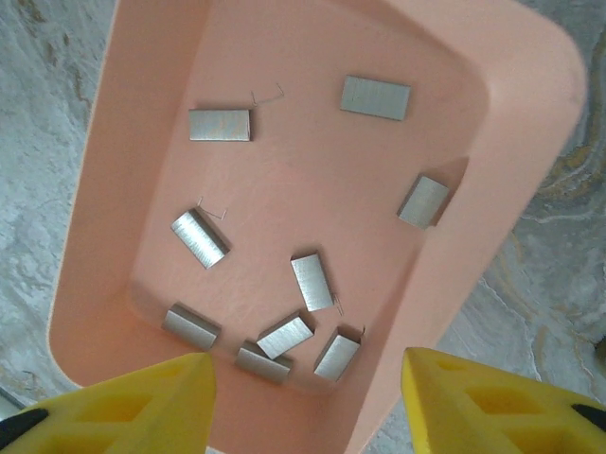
Query: Find the distance between pixel [289, 31] and the camera.
(1) 71 millimetres (2) 139 millimetres
Result: 2
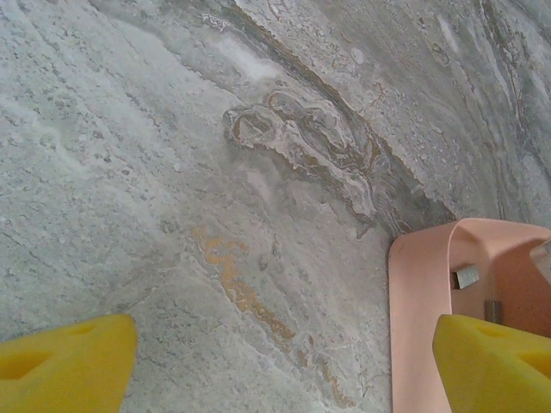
Query: Find the distance between the table at [172, 172] and the camera.
(1) 67 millimetres (2) 318 millimetres (3) 146 millimetres
Result: 3
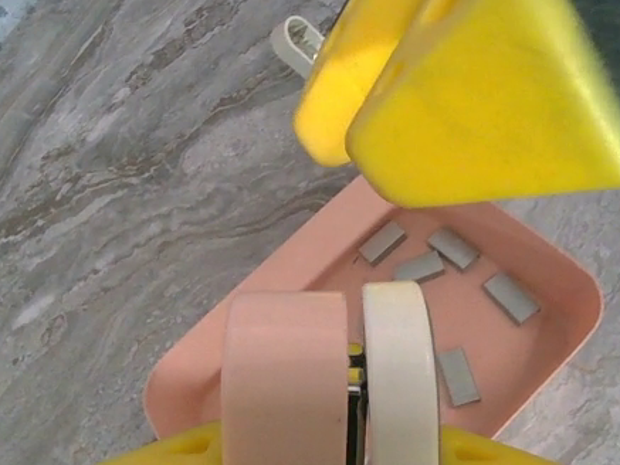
Query: Find the distance between pixel [446, 48] and the camera.
(1) 113 millimetres (2) 71 millimetres
Result: 2
